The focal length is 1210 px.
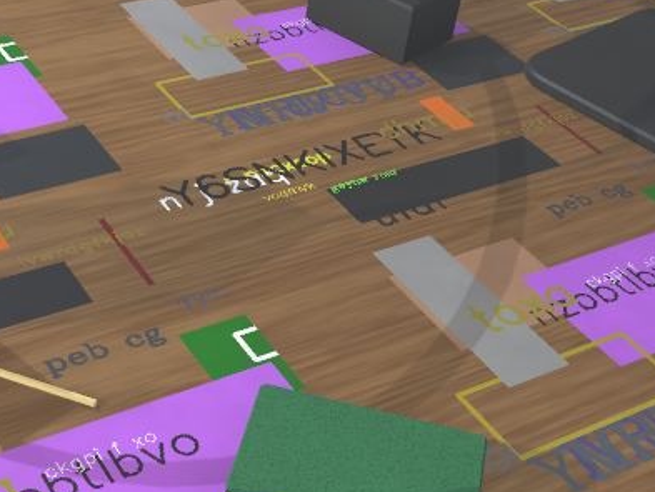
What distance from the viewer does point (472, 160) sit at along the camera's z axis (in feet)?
2.436

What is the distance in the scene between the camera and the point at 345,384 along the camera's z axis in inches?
22.47

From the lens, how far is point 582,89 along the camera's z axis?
81.0cm

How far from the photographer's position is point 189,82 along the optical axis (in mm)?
775

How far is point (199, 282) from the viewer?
61.6 centimetres

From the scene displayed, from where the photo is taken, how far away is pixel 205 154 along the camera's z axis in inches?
28.01
